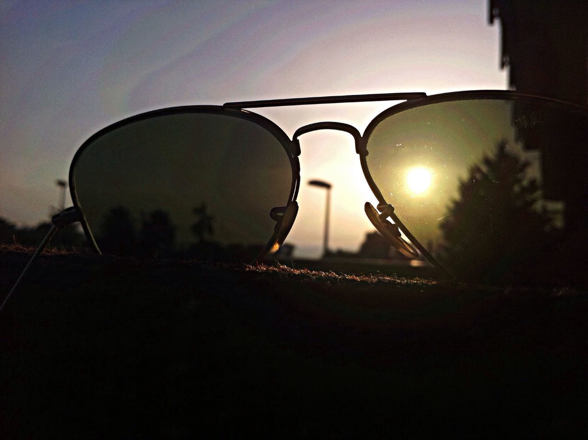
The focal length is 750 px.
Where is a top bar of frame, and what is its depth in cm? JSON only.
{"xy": [323, 101], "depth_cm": 18.3}
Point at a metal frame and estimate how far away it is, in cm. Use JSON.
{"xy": [292, 152], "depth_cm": 18.1}
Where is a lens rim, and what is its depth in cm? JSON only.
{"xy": [189, 111], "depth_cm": 18.7}
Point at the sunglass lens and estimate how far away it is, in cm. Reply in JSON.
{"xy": [183, 186], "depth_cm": 17.8}
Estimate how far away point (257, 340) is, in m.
0.12
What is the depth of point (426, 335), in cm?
11.5
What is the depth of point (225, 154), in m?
0.18
